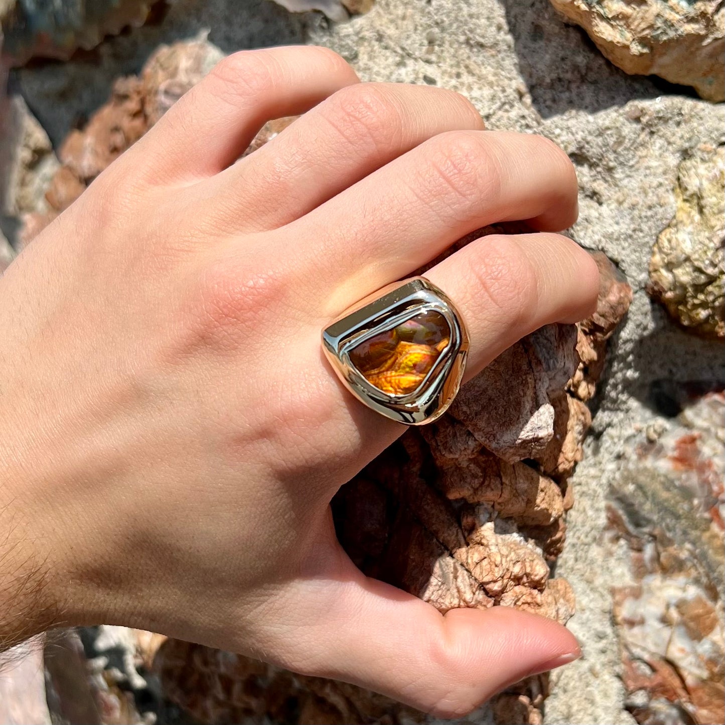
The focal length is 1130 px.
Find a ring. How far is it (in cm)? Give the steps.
Location: (400, 351)
Edges: (359, 301), (446, 407)
Apparent size = sqrt((446 - 359)**2 + (407 - 301)**2) = 137 px
Real size ~ 2.8 cm
Depth = focal length * real size / apparent size = 1130 * 2.8 / 137 = 23.1 cm
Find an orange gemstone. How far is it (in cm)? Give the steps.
Location: (402, 353)
Edges: (365, 377), (447, 325)
Apparent size = sqrt((447 - 365)**2 + (377 - 325)**2) = 97 px
Real size ~ 2.0 cm
Depth = focal length * real size / apparent size = 1130 * 2.0 / 97 = 23.3 cm
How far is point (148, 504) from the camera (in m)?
0.251
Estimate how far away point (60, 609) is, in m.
0.264
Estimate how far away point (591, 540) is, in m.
0.300
